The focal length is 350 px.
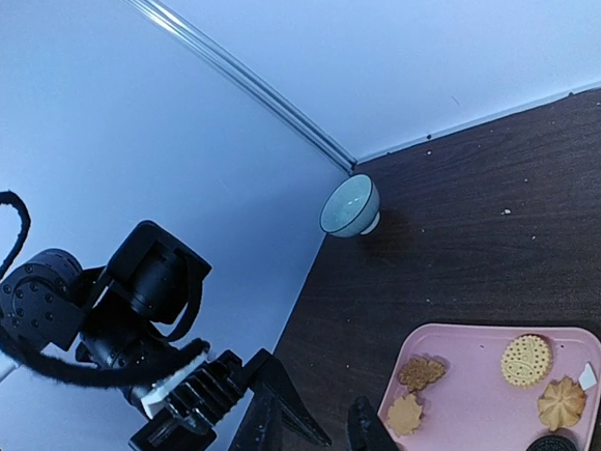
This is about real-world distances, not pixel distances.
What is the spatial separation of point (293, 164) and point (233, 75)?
220mm

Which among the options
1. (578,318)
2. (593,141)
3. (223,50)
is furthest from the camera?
(223,50)

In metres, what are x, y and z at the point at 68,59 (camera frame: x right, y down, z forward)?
(-0.411, -0.291, 0.481)

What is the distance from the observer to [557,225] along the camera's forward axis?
29.8 cm

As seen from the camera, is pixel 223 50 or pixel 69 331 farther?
pixel 223 50

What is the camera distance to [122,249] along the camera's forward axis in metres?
0.239

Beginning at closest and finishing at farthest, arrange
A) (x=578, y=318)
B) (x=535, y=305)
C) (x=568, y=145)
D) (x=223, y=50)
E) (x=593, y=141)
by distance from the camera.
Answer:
(x=578, y=318) → (x=535, y=305) → (x=593, y=141) → (x=568, y=145) → (x=223, y=50)

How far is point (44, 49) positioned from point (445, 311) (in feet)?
2.446

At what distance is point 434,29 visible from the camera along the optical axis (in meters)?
0.411

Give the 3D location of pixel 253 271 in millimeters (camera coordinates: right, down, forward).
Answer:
(-87, 84, 640)

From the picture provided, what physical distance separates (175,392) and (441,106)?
552mm

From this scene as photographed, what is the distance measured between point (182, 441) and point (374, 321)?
0.298 meters

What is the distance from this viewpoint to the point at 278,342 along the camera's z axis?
58.7 cm

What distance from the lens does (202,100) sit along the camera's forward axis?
2.037ft

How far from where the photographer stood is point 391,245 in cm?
50.3

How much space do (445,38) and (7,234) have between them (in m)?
0.711

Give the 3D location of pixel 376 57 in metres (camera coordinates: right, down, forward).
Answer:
(0.119, -0.265, 0.503)

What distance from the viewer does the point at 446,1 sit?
1.197ft

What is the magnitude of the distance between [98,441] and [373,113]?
0.758 metres

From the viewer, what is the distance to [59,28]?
46.8cm

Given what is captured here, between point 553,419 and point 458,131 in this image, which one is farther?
point 458,131

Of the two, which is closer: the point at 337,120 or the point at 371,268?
the point at 371,268

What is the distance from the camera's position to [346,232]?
1.743ft
